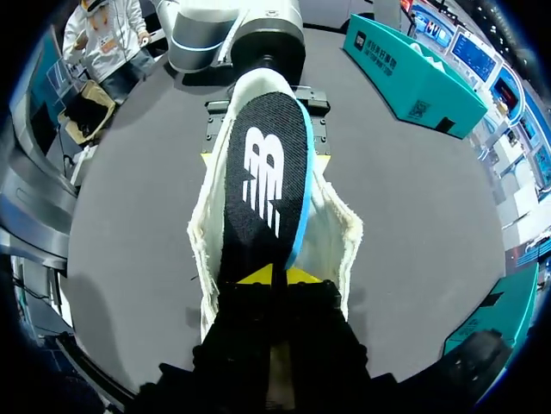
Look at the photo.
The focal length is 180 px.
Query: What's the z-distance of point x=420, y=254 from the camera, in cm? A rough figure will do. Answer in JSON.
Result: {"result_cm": 18}
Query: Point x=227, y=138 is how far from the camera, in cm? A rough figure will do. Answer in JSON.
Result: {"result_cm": 12}
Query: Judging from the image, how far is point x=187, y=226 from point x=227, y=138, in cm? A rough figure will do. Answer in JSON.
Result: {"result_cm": 11}
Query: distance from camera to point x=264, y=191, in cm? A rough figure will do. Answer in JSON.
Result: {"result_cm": 11}
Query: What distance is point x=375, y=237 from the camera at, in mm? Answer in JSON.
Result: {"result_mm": 185}
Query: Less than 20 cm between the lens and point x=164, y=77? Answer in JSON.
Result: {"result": false}
